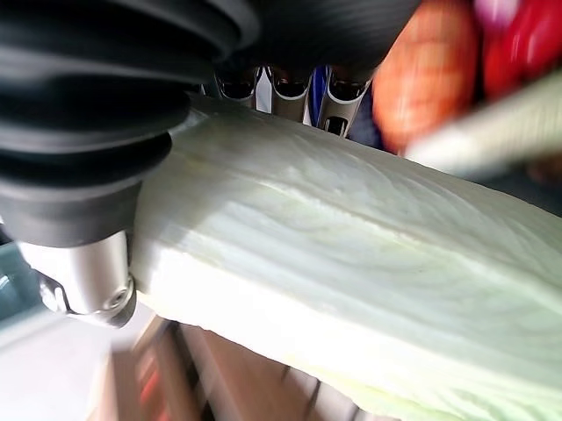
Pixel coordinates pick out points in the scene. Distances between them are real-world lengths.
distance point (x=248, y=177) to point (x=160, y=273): 4.6 centimetres
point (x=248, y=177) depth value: 9.8 centimetres
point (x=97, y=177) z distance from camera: 5.5 centimetres
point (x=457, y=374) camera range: 9.8 centimetres
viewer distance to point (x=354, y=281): 9.7 centimetres
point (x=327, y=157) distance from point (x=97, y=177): 8.2 centimetres
